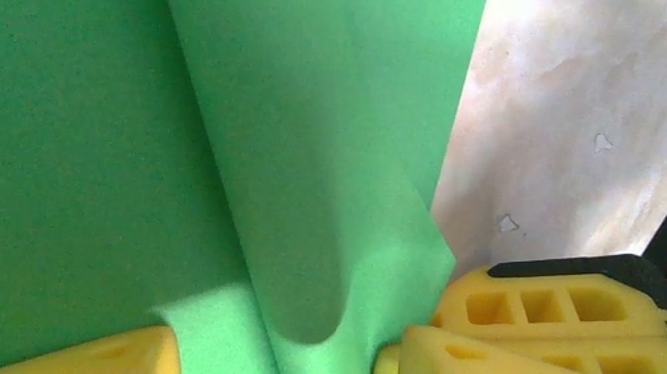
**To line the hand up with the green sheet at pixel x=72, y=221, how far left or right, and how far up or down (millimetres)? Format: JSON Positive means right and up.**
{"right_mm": -31, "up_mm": 31}

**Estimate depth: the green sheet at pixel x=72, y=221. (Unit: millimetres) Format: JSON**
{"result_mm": 74}

